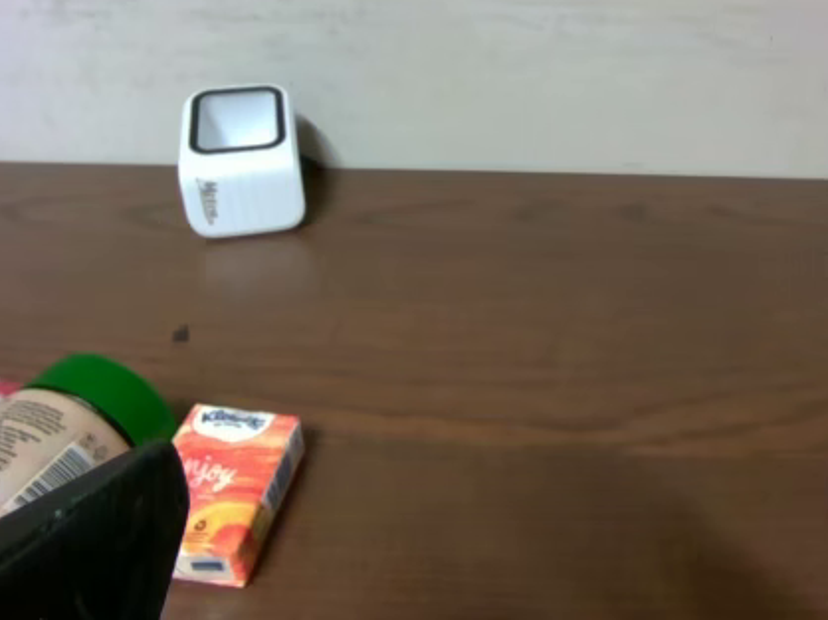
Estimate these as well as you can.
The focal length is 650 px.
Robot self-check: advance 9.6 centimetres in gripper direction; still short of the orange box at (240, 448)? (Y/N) Y
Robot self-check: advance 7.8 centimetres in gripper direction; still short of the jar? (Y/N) Y
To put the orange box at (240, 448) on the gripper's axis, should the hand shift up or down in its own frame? Down
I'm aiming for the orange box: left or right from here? Left
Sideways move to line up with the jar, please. Left: 16.6 centimetres
